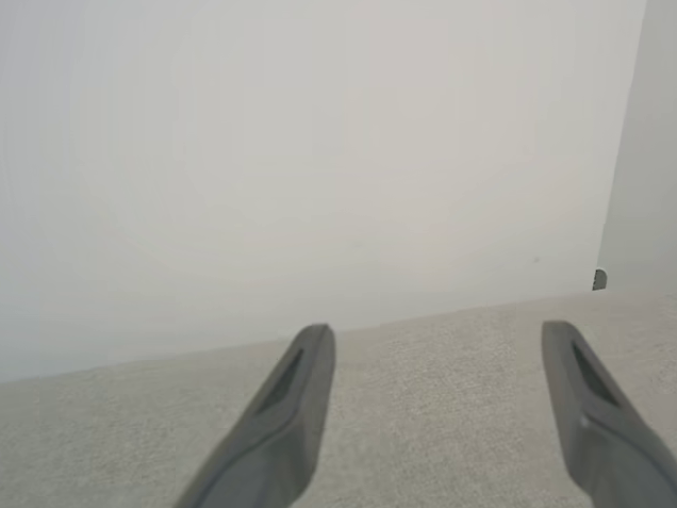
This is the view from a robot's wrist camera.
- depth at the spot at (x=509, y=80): 551 millimeters
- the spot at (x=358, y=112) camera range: 534 millimeters
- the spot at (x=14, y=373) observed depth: 565 millimeters
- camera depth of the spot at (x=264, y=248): 570 millimeters
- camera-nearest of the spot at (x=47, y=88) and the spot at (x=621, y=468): the spot at (x=621, y=468)
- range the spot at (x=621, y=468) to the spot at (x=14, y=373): 614 millimeters
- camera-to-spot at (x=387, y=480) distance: 253 millimeters
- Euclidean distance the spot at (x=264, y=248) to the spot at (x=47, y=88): 228 millimeters
